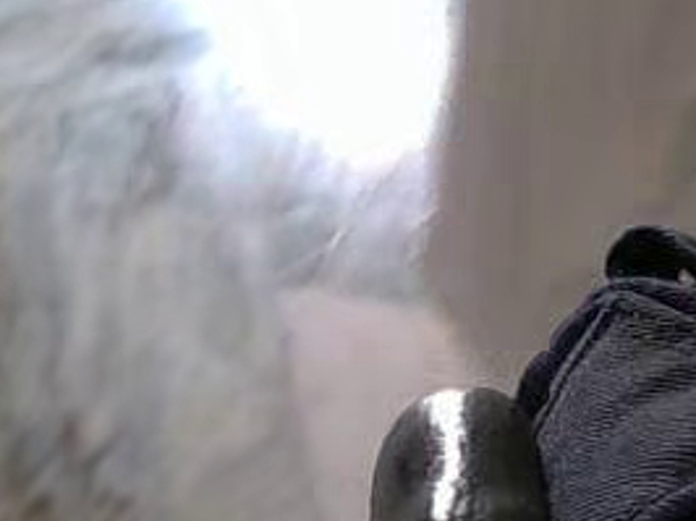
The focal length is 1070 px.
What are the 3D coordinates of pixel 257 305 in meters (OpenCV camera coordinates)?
(-0.094, 0.049, 1.158)

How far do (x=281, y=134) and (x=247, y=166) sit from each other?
0.217ft

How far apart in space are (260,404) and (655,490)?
3.286 feet

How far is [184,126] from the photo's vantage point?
4.665 feet

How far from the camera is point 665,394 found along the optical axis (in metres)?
0.075

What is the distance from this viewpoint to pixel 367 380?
1.050 metres

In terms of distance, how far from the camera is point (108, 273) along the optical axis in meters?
1.238

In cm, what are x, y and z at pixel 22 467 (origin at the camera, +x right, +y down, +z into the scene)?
(-31.2, 20.1, 105.1)

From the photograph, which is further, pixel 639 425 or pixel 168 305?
pixel 168 305

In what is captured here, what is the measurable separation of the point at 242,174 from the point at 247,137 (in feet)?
0.234

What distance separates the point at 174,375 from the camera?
3.618 ft

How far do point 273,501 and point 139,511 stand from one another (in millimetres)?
125

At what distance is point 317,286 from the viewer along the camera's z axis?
1161 mm

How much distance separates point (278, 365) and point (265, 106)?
1.489 feet

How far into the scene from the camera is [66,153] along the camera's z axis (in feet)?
4.677

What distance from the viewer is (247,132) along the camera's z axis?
4.554 ft

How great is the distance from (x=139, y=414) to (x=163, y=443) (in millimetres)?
48

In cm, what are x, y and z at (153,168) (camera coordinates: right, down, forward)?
(-23.6, -11.0, 136.9)

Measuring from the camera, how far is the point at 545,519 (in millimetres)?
71
